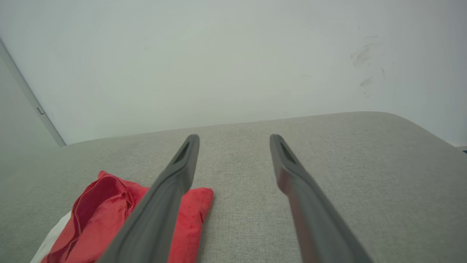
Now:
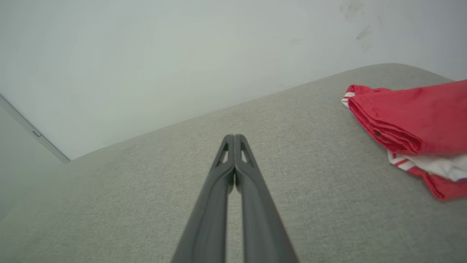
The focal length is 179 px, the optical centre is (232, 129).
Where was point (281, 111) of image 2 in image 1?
[286, 137]
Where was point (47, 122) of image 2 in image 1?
[54, 103]
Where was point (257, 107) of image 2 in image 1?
[263, 129]
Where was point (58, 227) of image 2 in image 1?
[55, 206]
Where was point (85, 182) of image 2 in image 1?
[87, 168]
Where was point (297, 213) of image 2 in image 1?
[291, 228]
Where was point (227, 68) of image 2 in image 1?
[239, 88]
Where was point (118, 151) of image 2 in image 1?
[123, 144]
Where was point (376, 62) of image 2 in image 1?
[375, 109]
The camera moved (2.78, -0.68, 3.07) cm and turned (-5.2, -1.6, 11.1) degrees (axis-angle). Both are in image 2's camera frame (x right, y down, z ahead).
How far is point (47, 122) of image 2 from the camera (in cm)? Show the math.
Same point in image 1: (54, 103)
Lens distortion: too large to triangulate
Depth ≈ 81.1 cm
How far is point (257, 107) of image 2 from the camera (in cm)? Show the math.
Same point in image 1: (263, 129)
Lens distortion: small
With the camera's turn undone = (263, 129) rotated by (5.2, 1.6, -11.1) degrees = (266, 106)
Parallax in x = 266 − 257 = 9 px, too small to triangulate
Depth ≈ 41.2 cm
